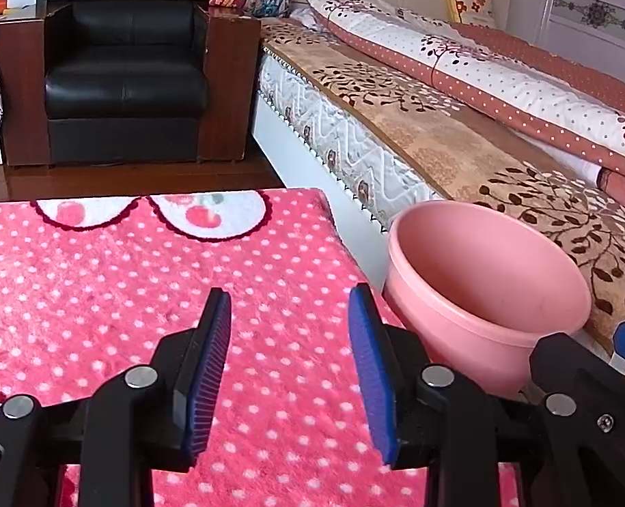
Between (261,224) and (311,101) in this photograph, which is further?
(311,101)

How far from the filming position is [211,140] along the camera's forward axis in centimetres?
143.3

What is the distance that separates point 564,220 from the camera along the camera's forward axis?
52.2cm

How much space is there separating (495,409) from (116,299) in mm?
298

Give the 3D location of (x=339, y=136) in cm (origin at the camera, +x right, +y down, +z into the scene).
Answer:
(6.2, -26.5, 92.9)

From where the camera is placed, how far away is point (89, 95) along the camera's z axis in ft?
3.741

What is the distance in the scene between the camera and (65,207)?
1.162ft

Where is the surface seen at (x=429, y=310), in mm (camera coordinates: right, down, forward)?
(96, 49, 338)

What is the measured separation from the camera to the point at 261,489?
0.216m

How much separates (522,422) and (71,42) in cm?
177.9

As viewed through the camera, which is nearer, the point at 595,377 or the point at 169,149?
the point at 595,377

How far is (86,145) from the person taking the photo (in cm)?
124.6

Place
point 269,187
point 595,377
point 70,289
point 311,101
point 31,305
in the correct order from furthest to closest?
point 269,187
point 311,101
point 70,289
point 31,305
point 595,377

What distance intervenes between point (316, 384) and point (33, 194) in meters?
1.286

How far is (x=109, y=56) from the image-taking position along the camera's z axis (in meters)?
1.254

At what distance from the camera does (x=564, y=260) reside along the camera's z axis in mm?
416

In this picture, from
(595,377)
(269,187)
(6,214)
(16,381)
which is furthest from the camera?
(269,187)

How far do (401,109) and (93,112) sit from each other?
3.212ft

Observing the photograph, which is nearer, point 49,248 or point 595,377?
point 595,377

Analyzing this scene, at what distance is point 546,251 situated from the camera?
1.443ft

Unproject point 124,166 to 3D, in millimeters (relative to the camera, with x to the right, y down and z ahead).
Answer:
(-667, -297, 1367)

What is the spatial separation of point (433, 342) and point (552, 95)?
2.025 ft

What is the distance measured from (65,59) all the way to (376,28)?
41.98 inches
